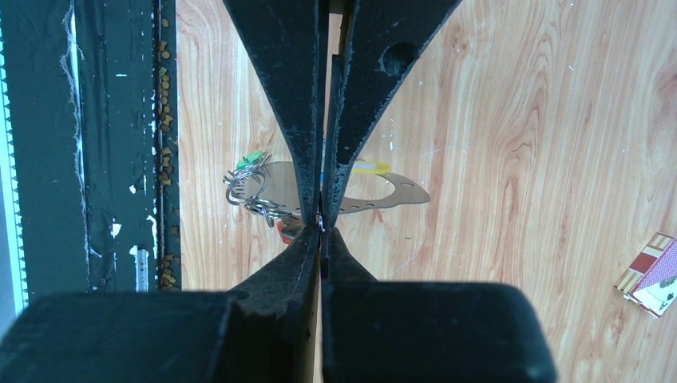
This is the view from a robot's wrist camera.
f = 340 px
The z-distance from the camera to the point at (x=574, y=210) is 41.1 cm.
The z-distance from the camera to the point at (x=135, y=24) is 30.0 cm.
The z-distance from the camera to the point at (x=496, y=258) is 40.7 cm.
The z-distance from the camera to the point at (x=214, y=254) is 35.2 cm.
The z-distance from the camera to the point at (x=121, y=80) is 30.7 cm.
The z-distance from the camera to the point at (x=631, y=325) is 46.2 cm.
